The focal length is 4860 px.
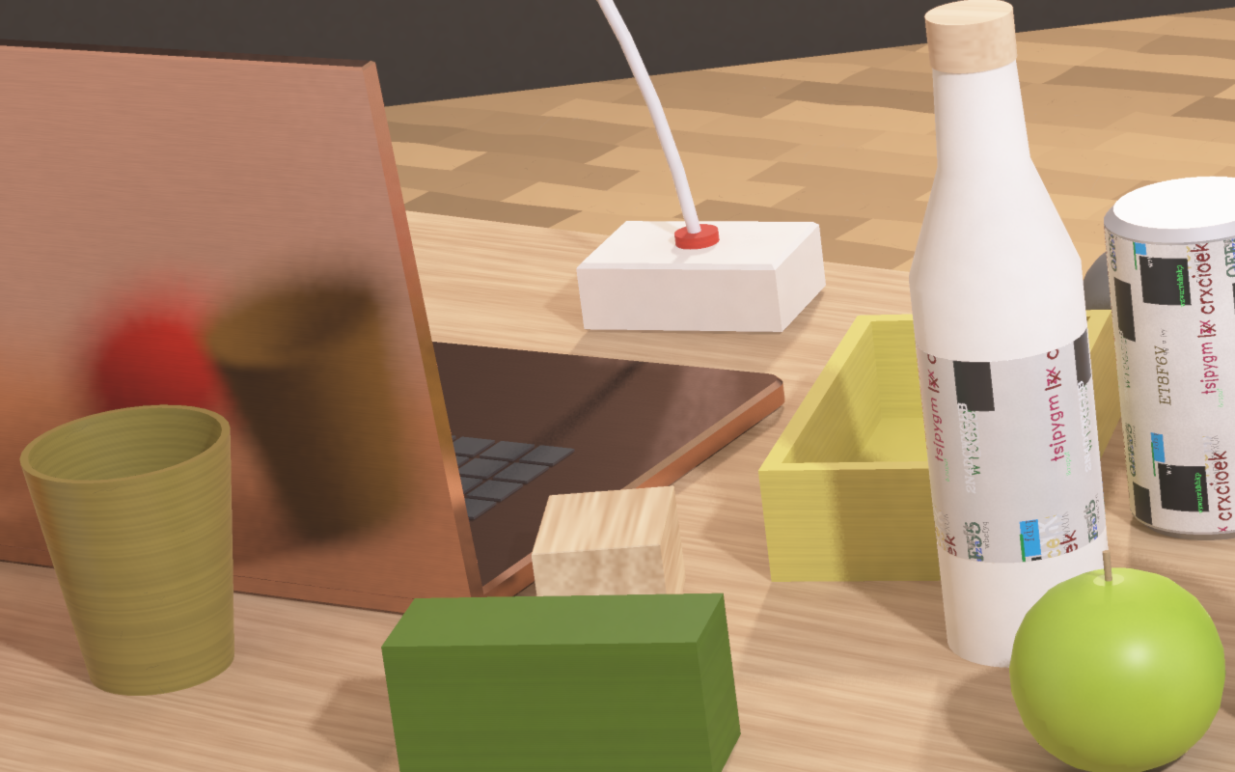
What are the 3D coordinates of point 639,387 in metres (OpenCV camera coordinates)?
(0.009, 0.001, 1.988)

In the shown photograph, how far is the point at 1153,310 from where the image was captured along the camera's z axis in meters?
1.765

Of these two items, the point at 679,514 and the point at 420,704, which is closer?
the point at 420,704

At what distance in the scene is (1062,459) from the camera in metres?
1.683

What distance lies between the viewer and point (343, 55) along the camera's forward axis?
4806 millimetres

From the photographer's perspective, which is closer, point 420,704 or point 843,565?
point 420,704

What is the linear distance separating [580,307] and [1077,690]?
1.928 feet

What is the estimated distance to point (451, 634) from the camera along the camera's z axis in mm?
1659

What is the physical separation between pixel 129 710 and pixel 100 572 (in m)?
0.053

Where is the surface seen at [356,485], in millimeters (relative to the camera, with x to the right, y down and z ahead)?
(-97, 37, 1802)

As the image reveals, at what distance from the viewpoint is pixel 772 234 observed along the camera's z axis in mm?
2091

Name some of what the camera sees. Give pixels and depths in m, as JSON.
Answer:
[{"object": "block", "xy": [562, 684], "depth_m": 1.645}]

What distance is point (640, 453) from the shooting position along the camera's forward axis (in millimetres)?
1917

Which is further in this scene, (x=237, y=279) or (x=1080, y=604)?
(x=237, y=279)

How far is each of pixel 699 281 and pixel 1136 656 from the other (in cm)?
52.3

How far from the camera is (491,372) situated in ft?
6.650

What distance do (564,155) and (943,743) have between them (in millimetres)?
2965

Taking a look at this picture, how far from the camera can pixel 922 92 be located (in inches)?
182.99
